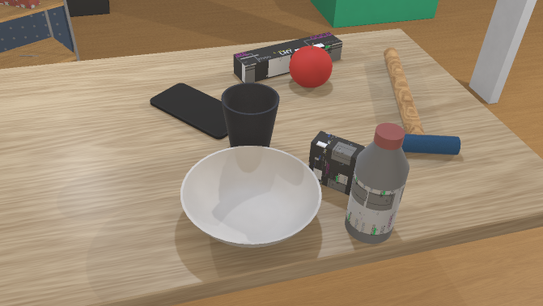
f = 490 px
please estimate depth for the bottle @ <377, 186>
52.6 cm.
please estimate depth for the spot at <375, 229>
56.6 cm.
please estimate depth for the hammer @ <411, 116>
74.3 cm.
please estimate depth for the spot at <344, 28>
285.6 cm.
please estimate depth for the bowl @ <251, 196>
63.0 cm.
please estimate depth for the box @ <280, 57>
84.8 cm.
Estimate how far from the lens the spot at <534, 111> is.
225.6 cm.
Are the camera and the spot at <182, 112> more than 200 cm apart? Return a boolean.
False
